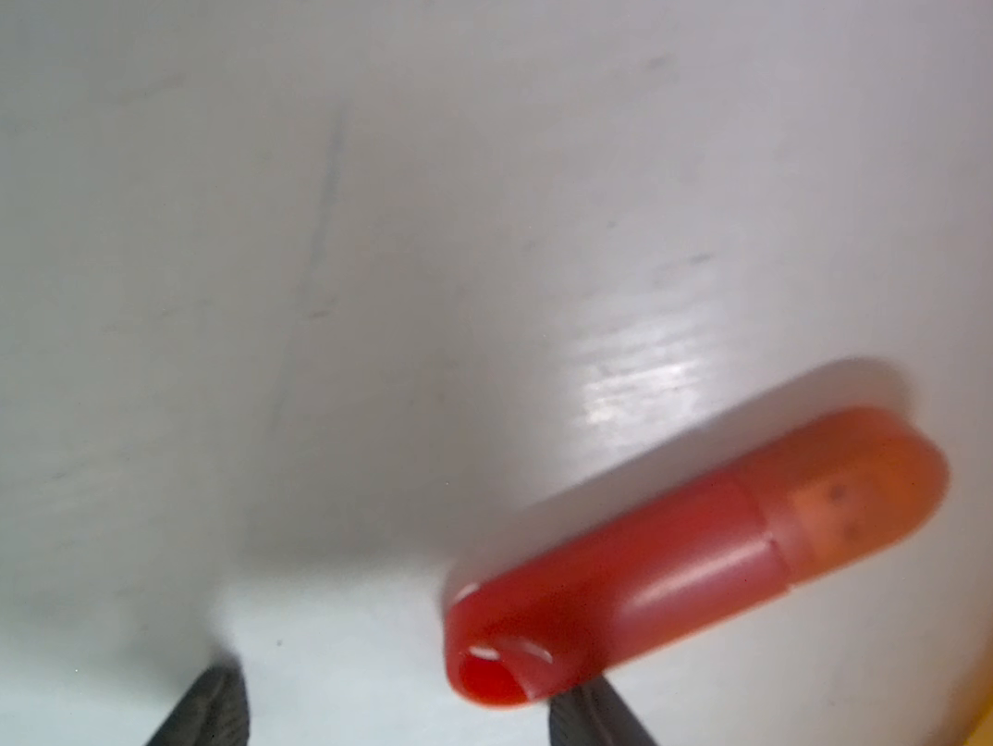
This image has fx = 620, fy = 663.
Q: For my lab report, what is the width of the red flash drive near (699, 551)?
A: Roughly 1.7 cm.
